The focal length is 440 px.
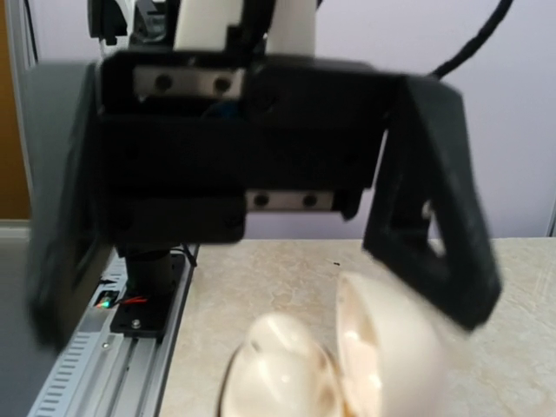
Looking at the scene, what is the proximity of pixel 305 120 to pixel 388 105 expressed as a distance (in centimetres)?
2.9

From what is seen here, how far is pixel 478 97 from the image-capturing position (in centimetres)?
74.1

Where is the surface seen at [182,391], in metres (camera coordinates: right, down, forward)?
(-0.095, 0.190, 0.438)

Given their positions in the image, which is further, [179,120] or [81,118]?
[179,120]

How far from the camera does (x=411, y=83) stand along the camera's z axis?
0.13 m

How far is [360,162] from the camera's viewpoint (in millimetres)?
160

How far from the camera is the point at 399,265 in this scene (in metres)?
0.14

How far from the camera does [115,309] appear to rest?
22.16 inches

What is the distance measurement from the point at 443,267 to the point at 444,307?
1.6 cm

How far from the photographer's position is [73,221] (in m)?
0.09

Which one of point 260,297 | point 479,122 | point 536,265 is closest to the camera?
point 260,297

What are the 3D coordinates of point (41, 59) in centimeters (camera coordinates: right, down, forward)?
(-39.6, -25.4, 68.2)

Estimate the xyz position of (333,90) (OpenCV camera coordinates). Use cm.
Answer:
(1.9, -3.7, 13.7)

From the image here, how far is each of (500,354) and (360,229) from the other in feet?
1.25

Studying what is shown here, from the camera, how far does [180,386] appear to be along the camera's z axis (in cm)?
44.6

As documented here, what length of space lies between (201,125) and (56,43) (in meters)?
0.68

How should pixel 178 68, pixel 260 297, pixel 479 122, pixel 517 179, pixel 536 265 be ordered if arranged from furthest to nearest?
pixel 517 179, pixel 479 122, pixel 536 265, pixel 260 297, pixel 178 68

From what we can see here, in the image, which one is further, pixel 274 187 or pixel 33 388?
pixel 33 388

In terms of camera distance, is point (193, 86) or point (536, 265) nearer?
point (193, 86)

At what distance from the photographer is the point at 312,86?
0.443ft

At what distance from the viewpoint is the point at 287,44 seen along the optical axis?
0.15m

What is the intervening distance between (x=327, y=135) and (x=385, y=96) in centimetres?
2.4

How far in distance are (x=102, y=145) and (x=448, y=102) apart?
11.2 centimetres
